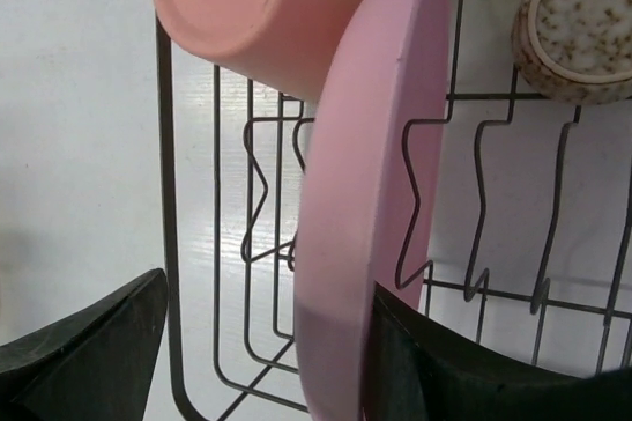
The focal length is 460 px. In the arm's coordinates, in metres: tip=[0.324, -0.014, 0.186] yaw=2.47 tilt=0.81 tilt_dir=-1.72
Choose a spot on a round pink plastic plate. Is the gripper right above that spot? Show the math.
Round pink plastic plate: pixel (366, 205)
Where the gripper would land: (391, 206)
Offset right in the image ≈ 0.044 m, after correcting for the viewing angle (in raw pixels, the point is left of the landing spot)
Offset up in the image ≈ 0.031 m
Image right, in the arm's axes = (cos(yaw), sin(yaw)) = (cos(2.47), sin(2.47)) = (-0.783, 0.622)
Image up, in the arm's axes = (-sin(yaw), cos(yaw)) = (-0.622, -0.783)
Move = offset right × image right + offset up × image up = 0.044 × (-0.783, 0.622) + 0.031 × (-0.622, -0.783) = (-0.054, 0.003) m
Goal = tip + move = (0.324, -0.014) + (-0.054, 0.003) = (0.270, -0.011) m
Distance to move = √((-0.054)² + 0.003²) = 0.054 m
Lined up (within 0.02 m)? 0.054 ≥ 0.02, so no
